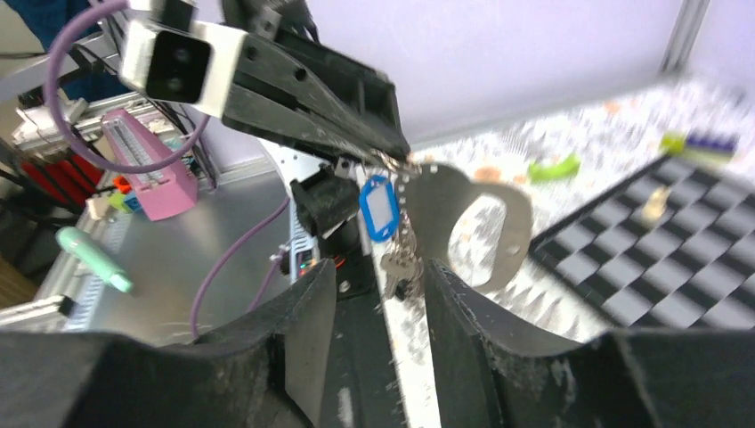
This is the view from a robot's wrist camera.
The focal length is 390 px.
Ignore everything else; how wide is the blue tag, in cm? 2.0
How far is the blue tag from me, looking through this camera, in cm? 21.1
